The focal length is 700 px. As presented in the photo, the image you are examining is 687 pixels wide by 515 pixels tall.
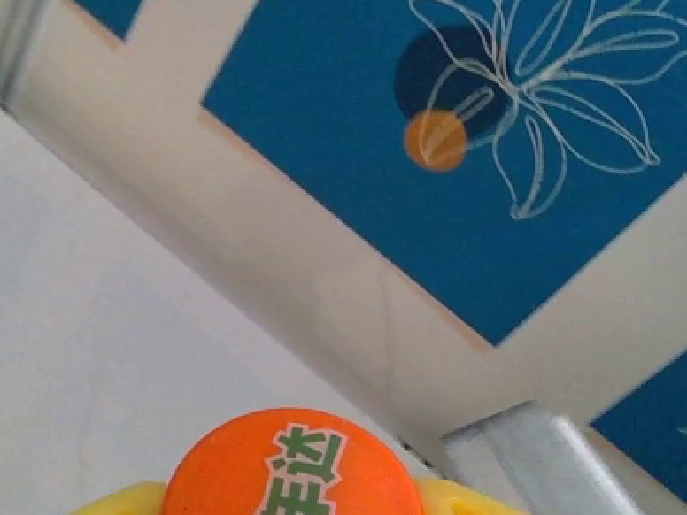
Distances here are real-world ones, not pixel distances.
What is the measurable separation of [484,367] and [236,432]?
707 mm

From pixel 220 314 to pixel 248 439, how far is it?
0.659m

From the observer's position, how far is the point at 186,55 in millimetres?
741

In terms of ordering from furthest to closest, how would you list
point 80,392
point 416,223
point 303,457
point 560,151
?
point 416,223 → point 560,151 → point 80,392 → point 303,457

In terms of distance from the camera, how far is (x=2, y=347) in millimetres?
545

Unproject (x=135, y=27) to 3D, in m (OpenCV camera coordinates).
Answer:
(-0.228, -0.252, 0.747)

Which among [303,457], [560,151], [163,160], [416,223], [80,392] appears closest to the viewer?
[303,457]

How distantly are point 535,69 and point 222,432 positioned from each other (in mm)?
617

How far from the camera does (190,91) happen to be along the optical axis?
755mm

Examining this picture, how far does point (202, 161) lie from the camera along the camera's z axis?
0.782 meters

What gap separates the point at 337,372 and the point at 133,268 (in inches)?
10.50

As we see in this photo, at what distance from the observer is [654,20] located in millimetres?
598

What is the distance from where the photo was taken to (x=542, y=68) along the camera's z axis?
25.09 inches

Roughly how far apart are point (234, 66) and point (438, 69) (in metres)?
0.214

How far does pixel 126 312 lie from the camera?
2.140 ft

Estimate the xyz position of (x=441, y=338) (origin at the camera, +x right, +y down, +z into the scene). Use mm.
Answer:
(105, 89, 768)

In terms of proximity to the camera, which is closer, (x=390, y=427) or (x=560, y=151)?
(x=560, y=151)

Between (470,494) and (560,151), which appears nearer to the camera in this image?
(470,494)

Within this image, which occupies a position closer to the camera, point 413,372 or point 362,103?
point 362,103

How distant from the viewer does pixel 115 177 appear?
82.7 cm

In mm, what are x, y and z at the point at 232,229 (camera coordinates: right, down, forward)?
(-129, -33, 801)

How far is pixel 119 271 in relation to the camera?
686mm

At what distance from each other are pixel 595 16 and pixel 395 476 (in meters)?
0.614
